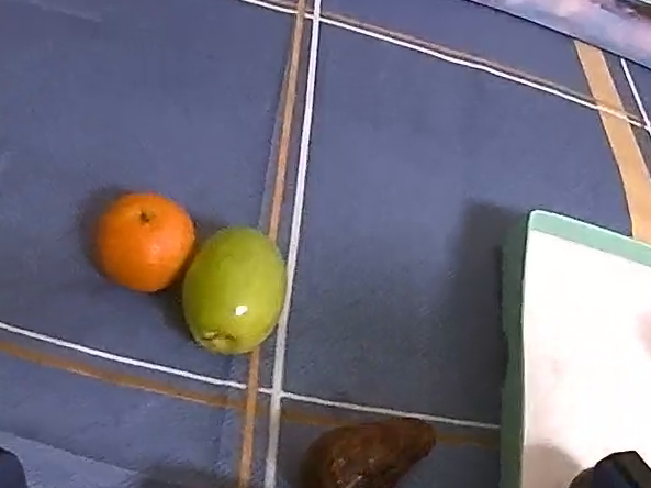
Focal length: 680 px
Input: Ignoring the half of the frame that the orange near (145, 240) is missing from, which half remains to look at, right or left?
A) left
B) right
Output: A)
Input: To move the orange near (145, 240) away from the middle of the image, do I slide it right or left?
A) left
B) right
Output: A)
